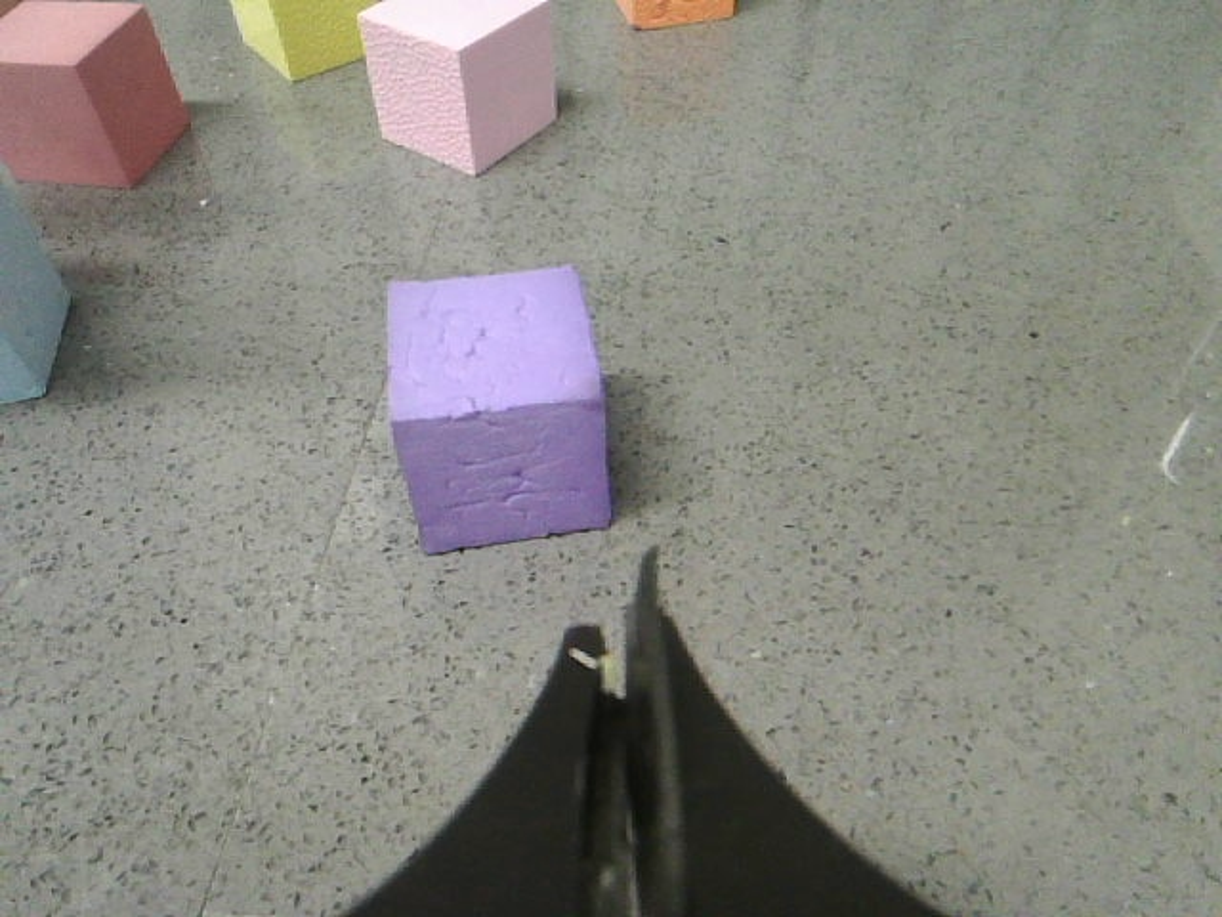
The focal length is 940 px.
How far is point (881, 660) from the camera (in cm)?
26.2
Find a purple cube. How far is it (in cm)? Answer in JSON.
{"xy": [499, 415], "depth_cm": 25.3}
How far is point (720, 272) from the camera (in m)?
0.383
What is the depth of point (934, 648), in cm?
26.4
